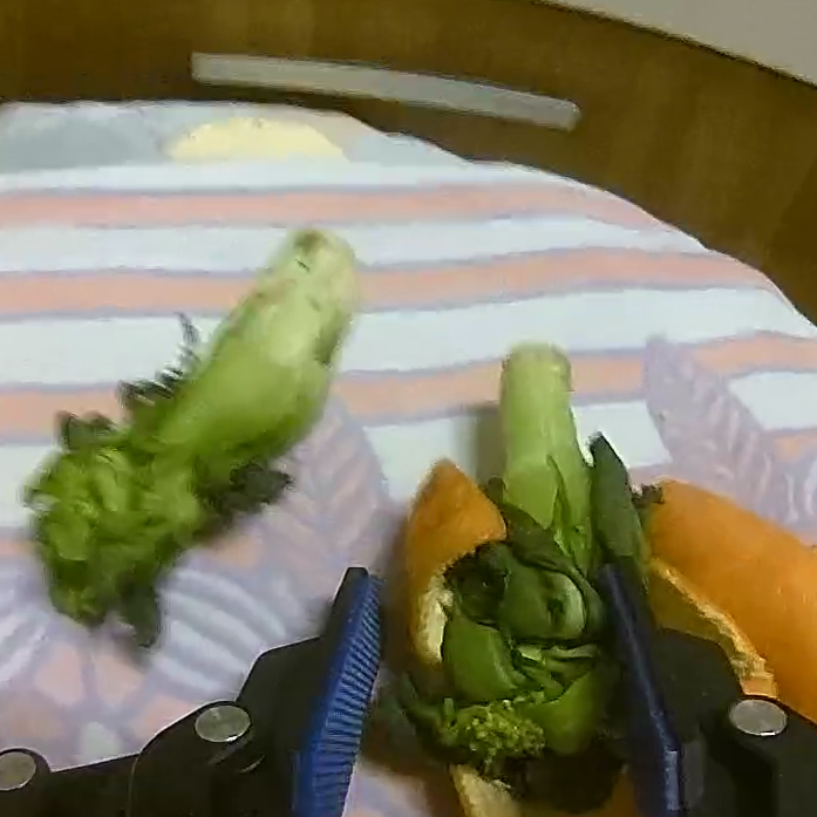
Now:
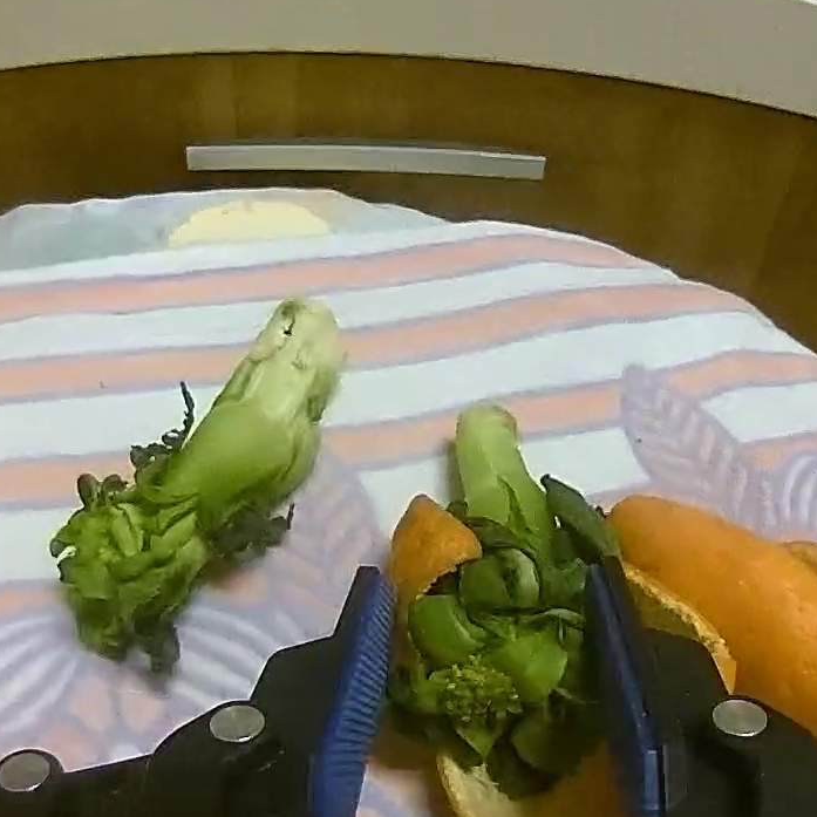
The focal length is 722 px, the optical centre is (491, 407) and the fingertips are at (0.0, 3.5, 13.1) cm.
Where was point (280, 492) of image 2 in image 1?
[283, 445]
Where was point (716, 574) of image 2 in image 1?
[749, 578]
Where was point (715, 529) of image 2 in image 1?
[751, 528]
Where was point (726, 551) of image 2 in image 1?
[761, 554]
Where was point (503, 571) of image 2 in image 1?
[548, 599]
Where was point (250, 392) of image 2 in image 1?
[257, 331]
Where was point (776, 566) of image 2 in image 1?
[813, 576]
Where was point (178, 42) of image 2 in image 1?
out of view
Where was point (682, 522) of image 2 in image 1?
[717, 517]
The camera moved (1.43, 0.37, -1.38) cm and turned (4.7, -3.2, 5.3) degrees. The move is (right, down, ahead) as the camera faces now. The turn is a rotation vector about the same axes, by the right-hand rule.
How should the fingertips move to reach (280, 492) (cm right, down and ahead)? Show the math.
Same point in image 1: (283, 445)
Lens distortion: small
With the camera's turn undone = (283, 445) rotated by (-4.7, 3.2, -5.3) degrees = (331, 521)
Parallax in x = 331 − 280 = 51 px
Pixels from centre = 331 − 491 = -160 px
Depth = (focal length × move right − pixels from centre × move ahead) ÷ parallax = (722 × 1.43 − (-160) × (-1.38)) ÷ 51 = (1032.46 − 220.8) ÷ 51 = 811.66 ÷ 51 = 15.9 cm
Right of the camera ≈ -4.8 cm
Down from the camera ≈ 1.9 cm
From the fingertips = (right, down, depth) − fingertips = (-4.8, 1.9, 15.9) − (0.0, 3.5, 13.1) = (-4.8, -1.6, 2.8) cm
Would closing now pinch that exact spot? no
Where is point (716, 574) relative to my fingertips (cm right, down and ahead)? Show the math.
Same point in image 1: (749, 578)
Lens distortion: large, but it mostly cancels out here
With the camera's turn undone = (749, 578) rotated by (-4.7, 3.2, -5.3) degrees = (820, 619)
Parallax in x = 820 − 716 = 104 px
Pixels from centre = 820 − 491 = 329 px
Depth = (focal length × move right − pixels from centre × move ahead) ÷ parallax = (722 × 1.43 − 329 × (-1.38)) ÷ 104 = (1032.46 − (-454.02)) ÷ 104 = 1486.48 ÷ 104 = 14.3 cm
Right of the camera ≈ 4.7 cm
Down from the camera ≈ 3.5 cm
From the fingertips = (right, down, depth) − fingertips = (4.7, 3.5, 14.3) − (0.0, 3.5, 13.1) = (4.7, 0.0, 1.2) cm
Would closing now pinch that exact spot? maybe
